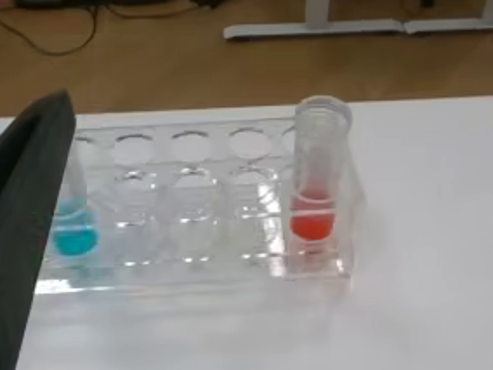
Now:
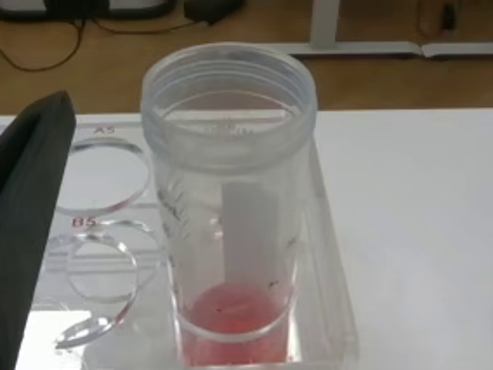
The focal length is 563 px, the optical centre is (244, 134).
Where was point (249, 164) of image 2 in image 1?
[327, 140]
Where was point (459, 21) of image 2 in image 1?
out of view
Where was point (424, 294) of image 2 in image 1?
[390, 200]
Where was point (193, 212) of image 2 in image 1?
[307, 156]
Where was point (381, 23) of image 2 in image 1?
[367, 2]
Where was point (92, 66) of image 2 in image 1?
[110, 50]
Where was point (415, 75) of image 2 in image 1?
[398, 50]
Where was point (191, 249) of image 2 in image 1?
[304, 169]
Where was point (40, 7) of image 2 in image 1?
out of view
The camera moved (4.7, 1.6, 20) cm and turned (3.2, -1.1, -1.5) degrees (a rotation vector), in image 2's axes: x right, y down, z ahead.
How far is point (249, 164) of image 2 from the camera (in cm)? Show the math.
Same point in image 1: (327, 140)
Lens distortion: small
With the camera's turn undone = (327, 140) rotated by (-3.2, 1.1, 1.5) degrees = (338, 174)
Disparity in x = 338 − 249 = 89 px
Pixels from centre = 338 − 244 = 94 px
Depth = (focal length × move right − pixels from centre × move ahead) ÷ disparity = (563 × 4.7 − 94 × 20) ÷ 89 = (2646.1 − 1880) ÷ 89 = 766.1 ÷ 89 = 8.6 cm
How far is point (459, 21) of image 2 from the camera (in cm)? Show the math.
Same point in image 1: out of view, so can't triangulate
Depth by eye ≈ 184.4 cm
